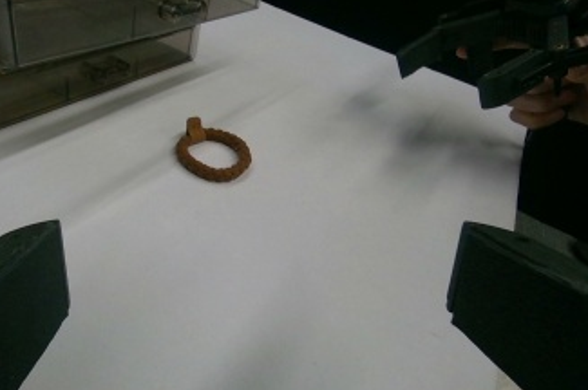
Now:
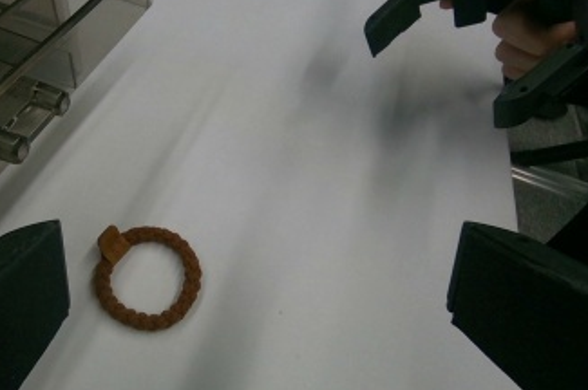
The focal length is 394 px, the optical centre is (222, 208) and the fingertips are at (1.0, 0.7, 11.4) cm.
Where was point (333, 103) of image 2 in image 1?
[367, 118]
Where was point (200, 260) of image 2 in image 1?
[252, 158]
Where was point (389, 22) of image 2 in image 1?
[416, 54]
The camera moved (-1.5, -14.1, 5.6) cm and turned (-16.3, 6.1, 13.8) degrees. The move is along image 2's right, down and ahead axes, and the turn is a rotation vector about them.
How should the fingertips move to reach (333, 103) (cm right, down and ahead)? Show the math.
Same point in image 1: (367, 118)
Lens distortion: small
Corrected for the turn = (367, 118) rotated by (16.3, -6.1, -13.8) degrees = (294, -37)
Shift in y = -37 - 103 = -140 px
Pixels from centre = -37 - 208 = -245 px
Depth = (focal length * move down - pixels from centre * move ahead) / shift = (394 * (-14.1) - (-245) * 5.6) / (-140) = (-5555.4 - (-1372)) / (-140) = -4183.4 / (-140) = 29.9 cm
Right of the camera = (x - centre x) * depth / focal length = (333 - 222) * 29.9 / 394 = 8.4 cm
Down from the camera = (y - centre y) * depth / focal length = (103 - 208) * 29.9 / 394 = -8.0 cm
From the fingertips = (right, down, depth) - fingertips = (8.4, -8.0, 29.9) - (1.0, 0.7, 11.4) = (7.4, -8.7, 18.5) cm
Between the fingers? no
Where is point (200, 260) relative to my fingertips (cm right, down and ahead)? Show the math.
Same point in image 1: (252, 158)
Lens distortion: small
Corrected for the turn = (252, 158) rotated by (16.3, -6.1, -13.8) degrees = (183, 36)
Shift in y = 36 - 260 = -224 px
Pixels from centre = 36 - 208 = -172 px
Depth = (focal length * move down - pixels from centre * move ahead) / shift = (394 * (-14.1) - (-172) * 5.6) / (-224) = (-5555.4 - (-963.2)) / (-224) = -4592.2 / (-224) = 20.5 cm
Right of the camera = (x - centre x) * depth / focal length = (200 - 222) * 20.5 / 394 = -1.1 cm
Down from the camera = (y - centre y) * depth / focal length = (260 - 208) * 20.5 / 394 = 2.7 cm
From the fingertips = (right, down, depth) - fingertips = (-1.1, 2.7, 20.5) - (1.0, 0.7, 11.4) = (-2.1, 2.0, 9.1) cm
Between the fingers? no
